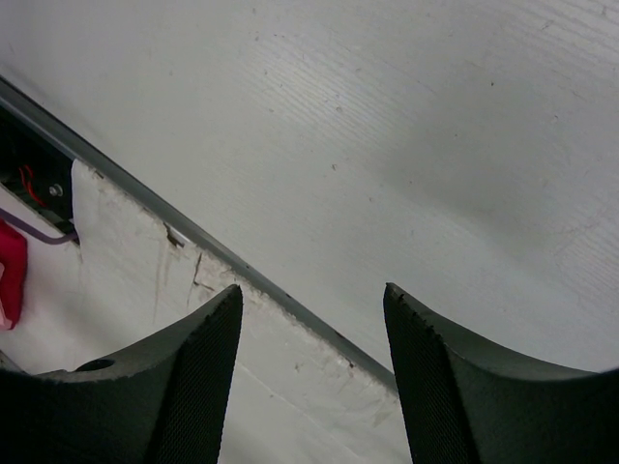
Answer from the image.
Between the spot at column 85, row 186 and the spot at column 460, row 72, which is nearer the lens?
spot at column 460, row 72
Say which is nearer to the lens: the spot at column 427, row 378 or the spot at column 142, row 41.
spot at column 427, row 378
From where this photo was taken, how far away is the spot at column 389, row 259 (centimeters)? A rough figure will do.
25
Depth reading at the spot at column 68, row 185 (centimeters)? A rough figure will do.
37
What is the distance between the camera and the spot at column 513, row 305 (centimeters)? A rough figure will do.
22
